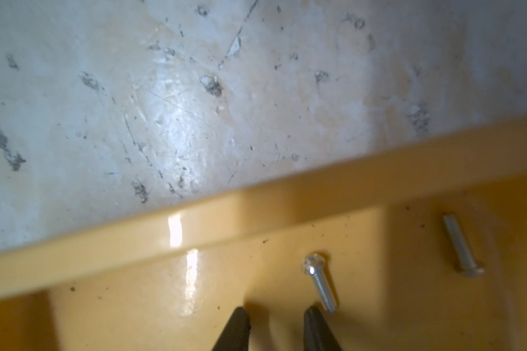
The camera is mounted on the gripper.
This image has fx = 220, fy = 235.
- Is the screw near (313,264) higher or lower than the gripper's aim point in the wrist camera, and by what distance? (Unit: millimeters)
- Shift 24 mm up to line up.
- Should the TCP slide left or right to align with the screw near (313,264)?
- Should be right.
- How far is the screw near (313,264) from where the picture was taken? (Unit: millimeters)
- Its depth is about 90 mm.
